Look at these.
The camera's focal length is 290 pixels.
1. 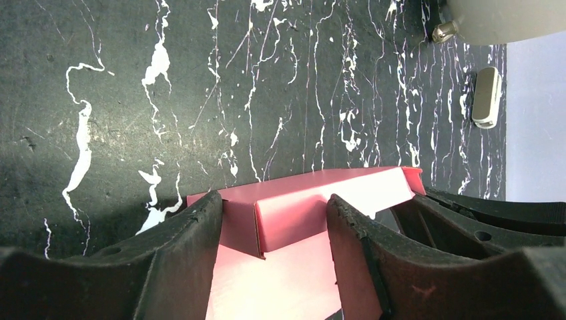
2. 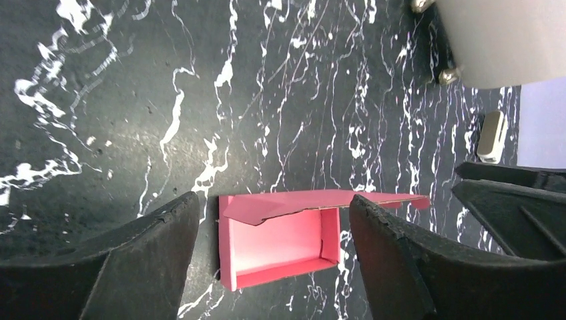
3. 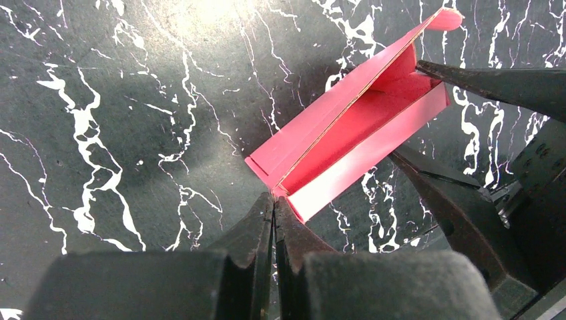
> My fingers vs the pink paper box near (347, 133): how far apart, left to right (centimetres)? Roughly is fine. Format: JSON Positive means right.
{"right_cm": 5}
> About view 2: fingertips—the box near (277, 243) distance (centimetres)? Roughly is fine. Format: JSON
{"result_cm": 16}
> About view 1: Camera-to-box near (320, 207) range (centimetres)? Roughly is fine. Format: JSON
{"result_cm": 15}
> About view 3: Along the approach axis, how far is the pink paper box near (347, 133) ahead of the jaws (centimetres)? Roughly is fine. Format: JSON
{"result_cm": 5}
